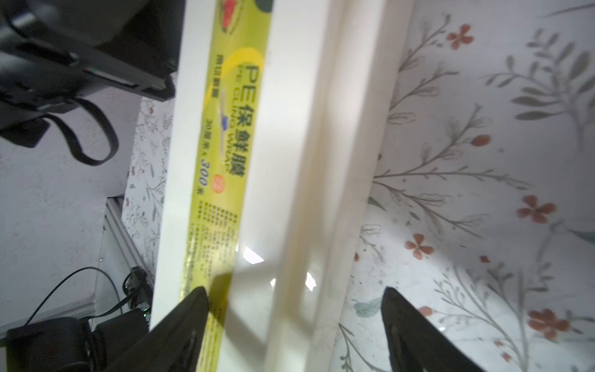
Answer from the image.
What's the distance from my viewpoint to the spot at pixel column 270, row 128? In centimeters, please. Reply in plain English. From the viewpoint of this photo, the spot at pixel column 270, row 128 is 7.9cm away.
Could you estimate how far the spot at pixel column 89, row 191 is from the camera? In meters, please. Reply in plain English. The depth of the spot at pixel column 89, row 191 is 0.462m.
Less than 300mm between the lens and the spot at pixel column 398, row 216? yes
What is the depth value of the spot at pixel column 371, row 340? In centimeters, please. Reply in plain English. In this image, the depth of the spot at pixel column 371, row 340 is roughly 14.4cm.
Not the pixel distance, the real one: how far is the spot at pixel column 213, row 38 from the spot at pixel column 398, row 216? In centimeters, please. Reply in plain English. From the spot at pixel column 213, row 38 to the spot at pixel column 398, row 216 it is 13.8cm.
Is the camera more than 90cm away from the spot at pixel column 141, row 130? no
